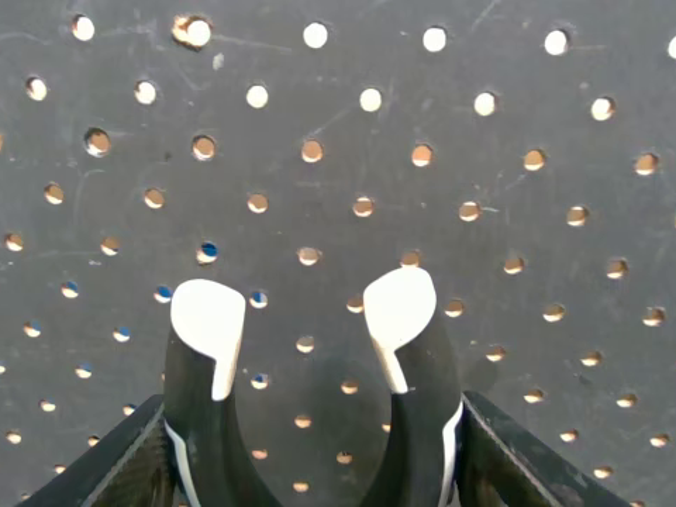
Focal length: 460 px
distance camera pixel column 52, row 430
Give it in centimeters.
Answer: 13.5 cm
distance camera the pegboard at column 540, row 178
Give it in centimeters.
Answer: 11.0 cm
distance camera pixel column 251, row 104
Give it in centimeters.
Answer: 10.2 cm
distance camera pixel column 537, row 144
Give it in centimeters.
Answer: 10.8 cm
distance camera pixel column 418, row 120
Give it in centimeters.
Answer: 10.5 cm
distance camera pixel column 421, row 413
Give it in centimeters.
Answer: 8.1 cm
